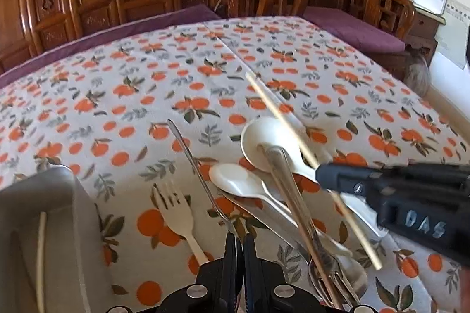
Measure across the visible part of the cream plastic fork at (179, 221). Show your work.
True size ≈ 2.3 cm
Endpoints: (169, 228), (192, 215)
Apparent size = √((192 - 169)² + (228 - 215)²) = 26 px
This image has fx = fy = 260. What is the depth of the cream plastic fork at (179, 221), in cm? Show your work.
Distance from the camera = focal length × true size / apparent size = 260 × 2.3 / 26 = 23.0 cm
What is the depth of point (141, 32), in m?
0.815
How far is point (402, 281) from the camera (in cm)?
18.2
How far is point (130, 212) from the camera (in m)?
0.220
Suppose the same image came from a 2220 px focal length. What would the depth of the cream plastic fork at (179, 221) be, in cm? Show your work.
Distance from the camera = focal length × true size / apparent size = 2220 × 2.3 / 26 = 196.4 cm
